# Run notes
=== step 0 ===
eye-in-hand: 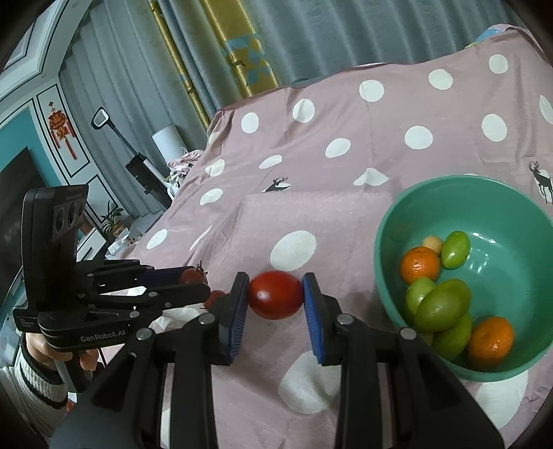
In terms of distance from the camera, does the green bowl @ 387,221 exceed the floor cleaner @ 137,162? no
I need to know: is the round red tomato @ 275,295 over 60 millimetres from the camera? yes
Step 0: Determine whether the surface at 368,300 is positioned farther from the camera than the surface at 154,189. no
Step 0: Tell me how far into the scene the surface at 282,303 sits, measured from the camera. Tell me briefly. Roughly 103 millimetres.
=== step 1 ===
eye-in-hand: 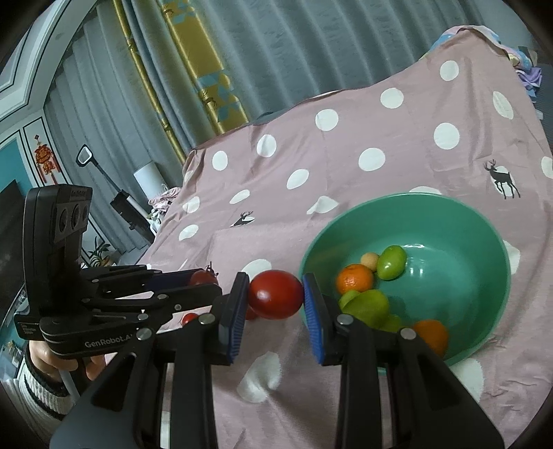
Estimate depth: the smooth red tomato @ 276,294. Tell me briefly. Approximately 103 millimetres.
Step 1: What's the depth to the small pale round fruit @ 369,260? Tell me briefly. It's roughly 239 millimetres from the lens.
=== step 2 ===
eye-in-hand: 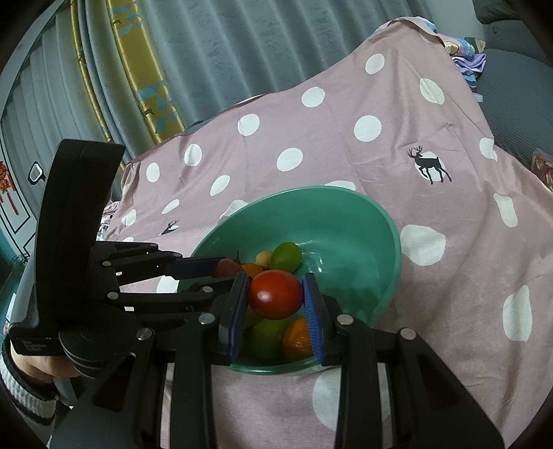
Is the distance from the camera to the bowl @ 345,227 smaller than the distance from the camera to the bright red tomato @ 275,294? no
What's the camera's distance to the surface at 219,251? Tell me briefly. Approximately 248 millimetres.
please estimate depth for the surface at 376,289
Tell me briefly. Estimated at 183 millimetres.
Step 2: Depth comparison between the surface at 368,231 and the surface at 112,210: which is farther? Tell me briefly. The surface at 112,210.
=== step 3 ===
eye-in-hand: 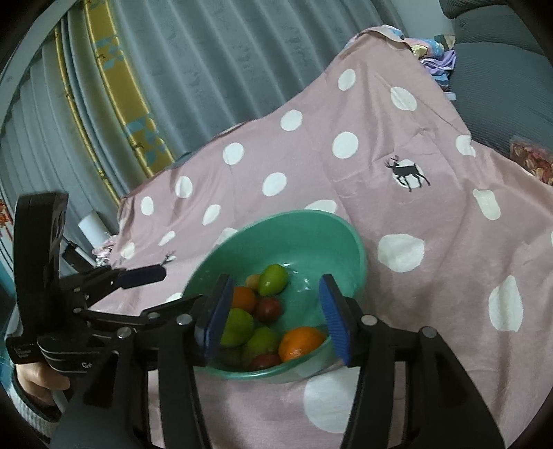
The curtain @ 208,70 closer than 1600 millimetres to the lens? yes
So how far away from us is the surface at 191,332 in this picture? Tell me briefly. Estimated at 69 millimetres.
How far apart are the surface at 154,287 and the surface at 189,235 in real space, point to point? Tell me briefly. I get 200 millimetres.
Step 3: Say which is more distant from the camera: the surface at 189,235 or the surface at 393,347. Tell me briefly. Farther: the surface at 189,235
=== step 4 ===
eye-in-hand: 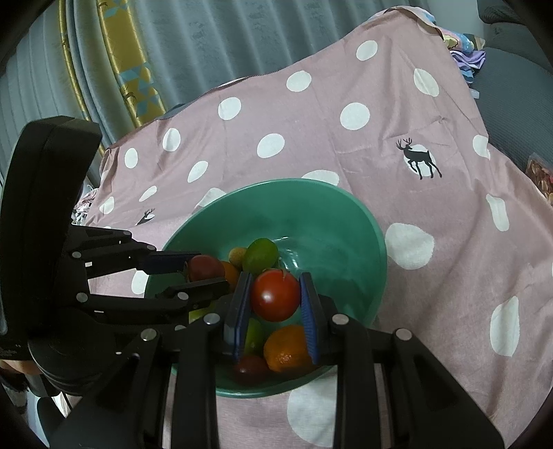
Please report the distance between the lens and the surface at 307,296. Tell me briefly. About 95 millimetres from the camera.
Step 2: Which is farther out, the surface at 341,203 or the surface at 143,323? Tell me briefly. I think the surface at 341,203.
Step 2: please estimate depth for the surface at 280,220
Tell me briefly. Depth: 268 millimetres.
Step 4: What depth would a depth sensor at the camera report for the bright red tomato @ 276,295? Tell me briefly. That's 103 millimetres.
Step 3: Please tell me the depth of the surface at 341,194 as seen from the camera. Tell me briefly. The camera is 396 millimetres from the surface at 341,194.
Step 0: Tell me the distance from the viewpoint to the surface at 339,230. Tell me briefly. Roughly 274 millimetres from the viewpoint.
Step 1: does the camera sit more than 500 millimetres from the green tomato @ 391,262 no
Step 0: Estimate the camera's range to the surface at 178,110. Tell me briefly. It's 1103 millimetres away.
